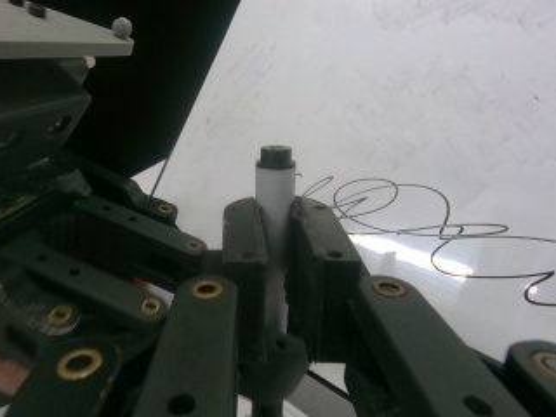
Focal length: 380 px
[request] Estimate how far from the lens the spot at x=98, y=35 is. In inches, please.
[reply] 3.4 in.
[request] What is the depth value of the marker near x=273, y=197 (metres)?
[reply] 0.121 m.
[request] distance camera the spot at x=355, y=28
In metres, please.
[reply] 0.277 m.
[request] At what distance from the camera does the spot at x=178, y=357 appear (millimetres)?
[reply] 65 mm.
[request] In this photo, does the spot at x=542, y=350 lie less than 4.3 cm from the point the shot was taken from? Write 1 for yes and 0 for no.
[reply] 0
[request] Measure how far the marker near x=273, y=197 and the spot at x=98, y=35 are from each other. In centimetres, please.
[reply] 6.6 cm.
